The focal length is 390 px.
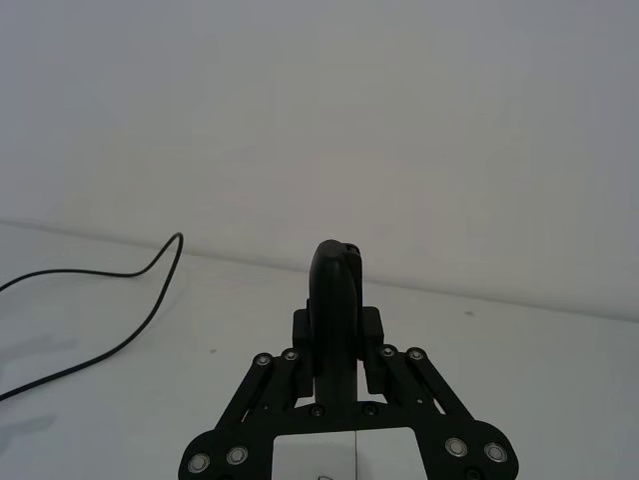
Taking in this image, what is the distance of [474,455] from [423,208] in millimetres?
456

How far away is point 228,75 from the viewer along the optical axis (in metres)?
0.498

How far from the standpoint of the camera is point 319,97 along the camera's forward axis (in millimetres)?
490

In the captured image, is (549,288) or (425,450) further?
(549,288)

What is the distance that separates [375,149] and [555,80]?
214 millimetres

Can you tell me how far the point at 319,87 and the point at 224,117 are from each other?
0.137m

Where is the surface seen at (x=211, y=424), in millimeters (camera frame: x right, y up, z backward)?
(-99, -166, -352)

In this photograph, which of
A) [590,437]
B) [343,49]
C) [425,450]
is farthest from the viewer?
[343,49]

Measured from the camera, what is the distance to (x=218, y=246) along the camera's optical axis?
62.4 centimetres

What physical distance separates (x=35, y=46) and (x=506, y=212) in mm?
670

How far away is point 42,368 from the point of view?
1.306 ft

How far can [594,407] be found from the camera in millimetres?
395

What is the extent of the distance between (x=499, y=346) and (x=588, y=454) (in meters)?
0.137

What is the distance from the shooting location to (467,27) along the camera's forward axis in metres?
0.428

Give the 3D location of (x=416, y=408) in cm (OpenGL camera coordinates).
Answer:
(2.9, -5.1, -11.9)

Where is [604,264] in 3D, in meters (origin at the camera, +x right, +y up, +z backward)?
(0.381, -0.033, -0.522)

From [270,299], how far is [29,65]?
46.6 cm

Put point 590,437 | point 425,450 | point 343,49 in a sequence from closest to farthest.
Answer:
point 425,450 < point 590,437 < point 343,49

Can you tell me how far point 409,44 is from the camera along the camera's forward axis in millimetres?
445

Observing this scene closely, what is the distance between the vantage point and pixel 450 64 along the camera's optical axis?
447 millimetres

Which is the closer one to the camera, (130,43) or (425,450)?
(425,450)

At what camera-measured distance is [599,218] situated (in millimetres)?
497
